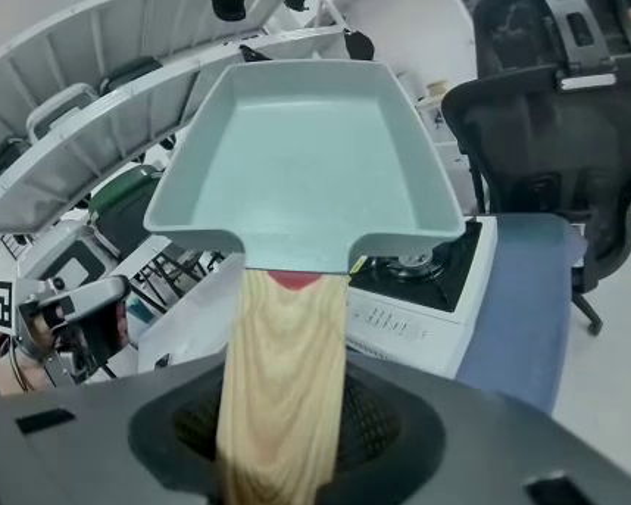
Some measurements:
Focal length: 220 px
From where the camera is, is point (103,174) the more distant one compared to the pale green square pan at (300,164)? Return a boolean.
true

